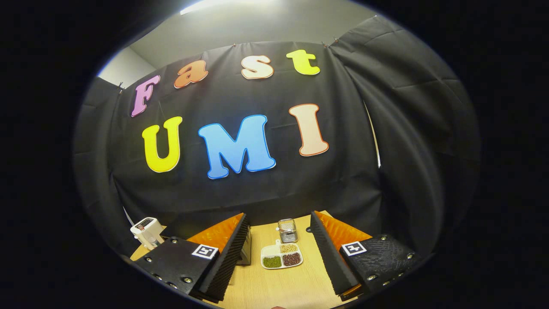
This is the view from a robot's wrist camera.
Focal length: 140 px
1. The surface at x=339, y=67 — depth? Answer in a sentence.
The camera is 678mm from the surface at x=339, y=67.
2. Report the depth value at the surface at x=321, y=59. Answer in a sentence.
The surface at x=321, y=59 sits about 702mm away.
3. How far is the surface at x=339, y=67 from the surface at x=289, y=57? Tell me briefly.
Straight line: 356mm.
